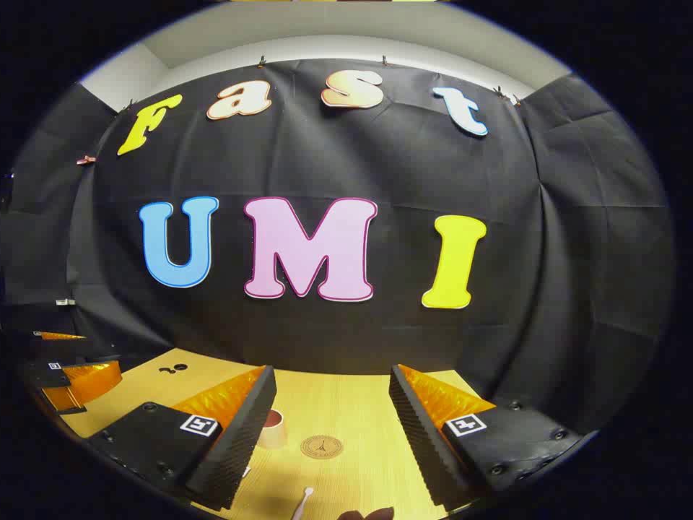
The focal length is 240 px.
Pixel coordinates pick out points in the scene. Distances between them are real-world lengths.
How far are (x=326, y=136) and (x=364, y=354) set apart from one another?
2.412 ft

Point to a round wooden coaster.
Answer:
(321, 447)

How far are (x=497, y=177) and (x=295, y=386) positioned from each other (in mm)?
971

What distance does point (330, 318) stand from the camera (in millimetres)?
633

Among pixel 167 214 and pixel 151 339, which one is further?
pixel 151 339

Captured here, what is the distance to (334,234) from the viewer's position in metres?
0.60

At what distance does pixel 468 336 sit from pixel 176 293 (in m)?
0.97

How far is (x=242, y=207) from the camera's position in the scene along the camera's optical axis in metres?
0.57

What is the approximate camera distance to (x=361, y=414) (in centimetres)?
45.5

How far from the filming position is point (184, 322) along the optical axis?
62.5 centimetres

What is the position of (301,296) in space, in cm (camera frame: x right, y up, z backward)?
(-12.2, -11.3, -61.8)

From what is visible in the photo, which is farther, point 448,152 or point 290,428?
point 448,152

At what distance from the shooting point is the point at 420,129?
1.910 ft

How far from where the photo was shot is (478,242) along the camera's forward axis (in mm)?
616

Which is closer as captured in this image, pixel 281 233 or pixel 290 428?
pixel 290 428

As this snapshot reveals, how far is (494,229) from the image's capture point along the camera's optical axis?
24.17 inches

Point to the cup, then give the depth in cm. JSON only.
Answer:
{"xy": [274, 430], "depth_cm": 28.7}

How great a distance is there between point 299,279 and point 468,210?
540 mm

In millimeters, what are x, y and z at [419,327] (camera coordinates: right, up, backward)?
(224, -227, -649)

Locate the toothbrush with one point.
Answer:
(307, 492)
